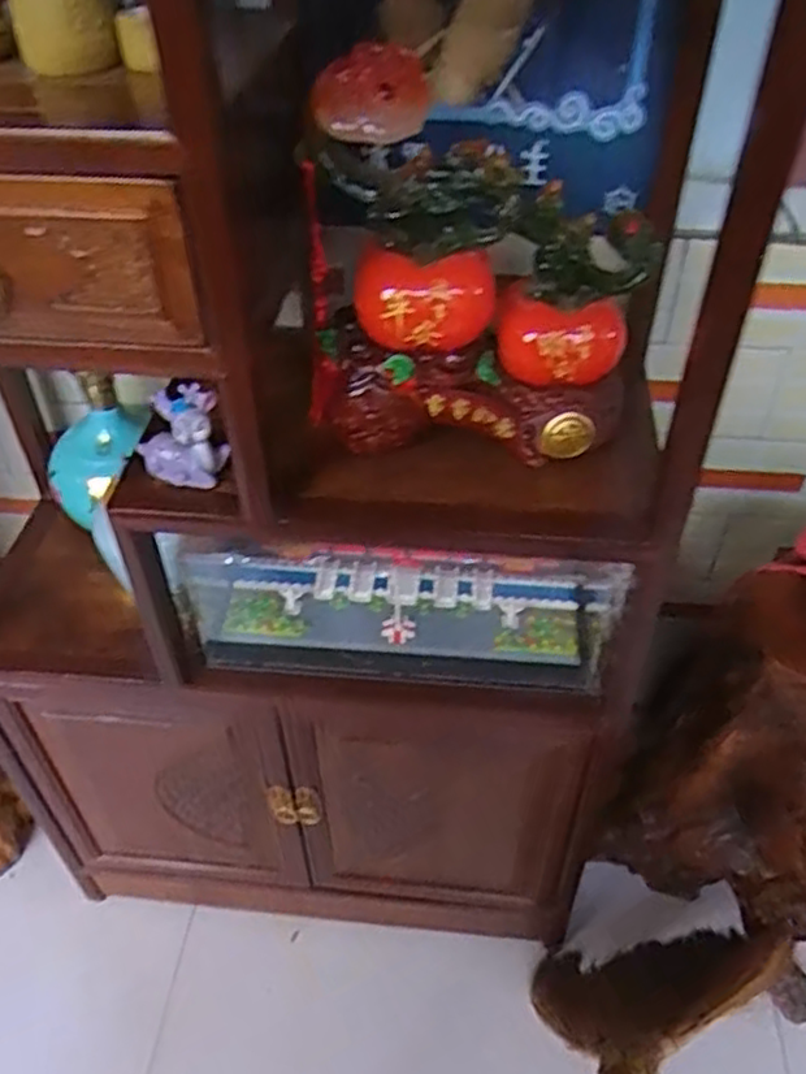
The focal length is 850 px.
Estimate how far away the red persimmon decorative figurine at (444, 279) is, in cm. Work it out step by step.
Opposite edges: (377, 42), (377, 452)
Actual span ≈ 29.9 cm
Span in the image = 452 - 42 = 410 px
Distance = focal length × actual span / span in the image = 850 × 29.9 / 410 = 62.0 cm
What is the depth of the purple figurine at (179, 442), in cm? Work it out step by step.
Opposite edges: (183, 381), (183, 487)
Actual span ≈ 8.2 cm
Span in the image = 487 - 381 = 106 px
Distance = focal length × actual span / span in the image = 850 × 8.2 / 106 = 65.8 cm
